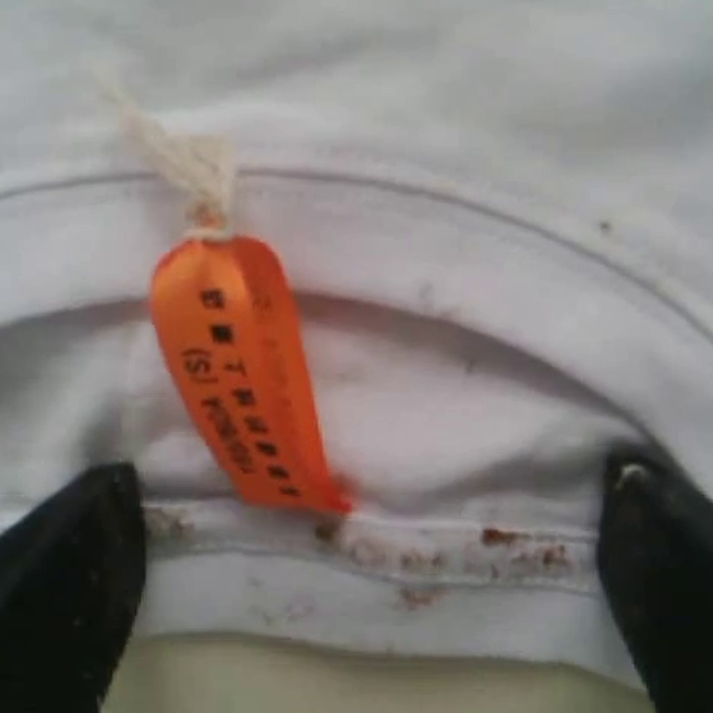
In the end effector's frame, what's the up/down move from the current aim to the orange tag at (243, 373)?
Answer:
3.1 centimeters up
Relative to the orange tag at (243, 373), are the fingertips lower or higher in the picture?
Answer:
lower
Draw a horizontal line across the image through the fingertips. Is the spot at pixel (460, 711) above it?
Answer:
no
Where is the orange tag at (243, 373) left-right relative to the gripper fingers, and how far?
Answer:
1.7 centimeters left
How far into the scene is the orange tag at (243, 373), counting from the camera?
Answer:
9.7 centimeters
